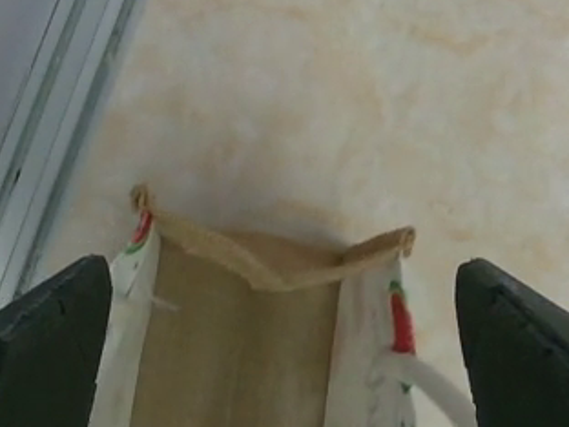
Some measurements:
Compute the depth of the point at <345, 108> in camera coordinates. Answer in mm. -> Looking through the camera, the point at <345, 108> is about 468 millimetres away.
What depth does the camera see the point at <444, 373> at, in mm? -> The scene depth at the point at <444, 373> is 456 millimetres.
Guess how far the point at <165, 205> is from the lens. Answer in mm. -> In this image, the depth of the point at <165, 205> is roughly 444 millimetres.
